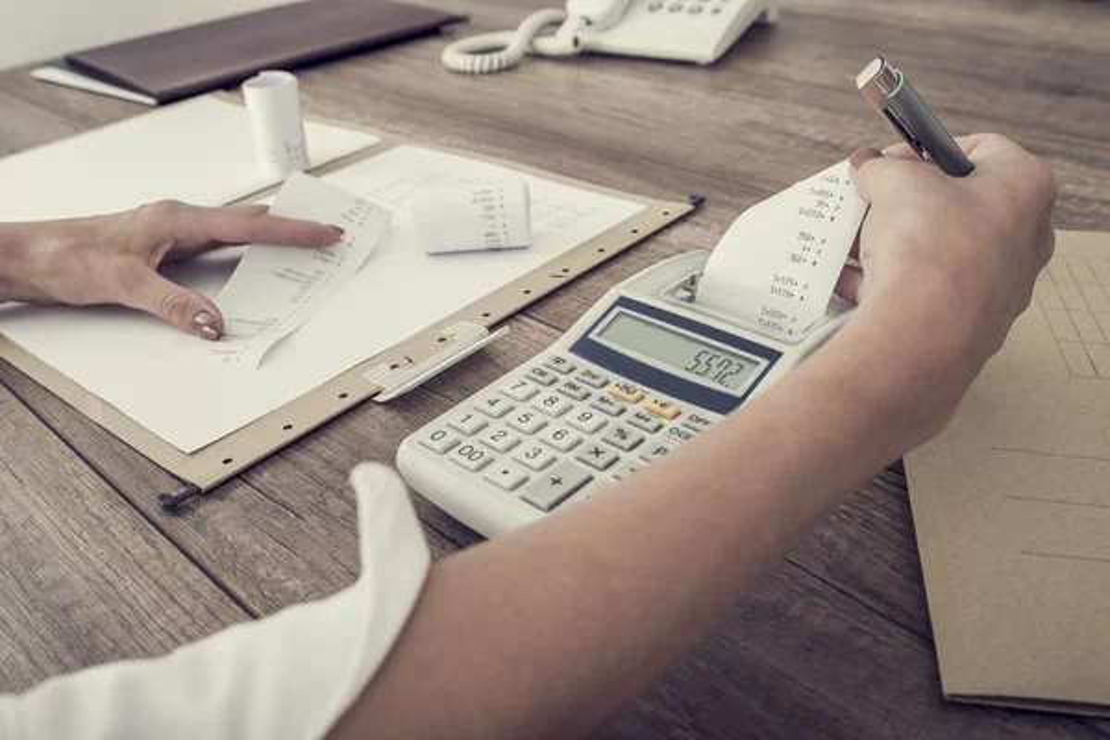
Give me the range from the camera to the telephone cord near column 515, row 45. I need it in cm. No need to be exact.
111 cm
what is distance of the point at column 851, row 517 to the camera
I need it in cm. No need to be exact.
56 cm
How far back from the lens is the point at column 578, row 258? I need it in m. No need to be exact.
0.75 m
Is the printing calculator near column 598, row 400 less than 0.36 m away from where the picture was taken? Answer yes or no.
no
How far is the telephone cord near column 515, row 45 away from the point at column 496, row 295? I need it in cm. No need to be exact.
44 cm
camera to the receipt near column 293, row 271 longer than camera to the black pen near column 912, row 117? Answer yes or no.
yes
